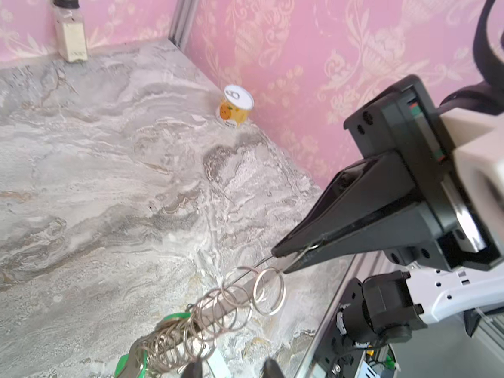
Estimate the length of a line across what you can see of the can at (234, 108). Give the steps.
Real span ≈ 8.8 cm
Endpoints: (229, 125), (242, 88)
Span in the image = √((242 - 229)² + (125 - 88)²) = 39 px
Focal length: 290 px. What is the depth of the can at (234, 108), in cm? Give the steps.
Depth = focal length · real span / span in the image = 290 · 8.8 / 39 = 65.4 cm
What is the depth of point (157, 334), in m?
0.19
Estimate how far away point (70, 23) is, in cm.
54.7
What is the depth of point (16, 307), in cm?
34.9
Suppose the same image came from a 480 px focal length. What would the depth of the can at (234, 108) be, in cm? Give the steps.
Depth = focal length · real span / span in the image = 480 · 8.8 / 39 = 108.3 cm
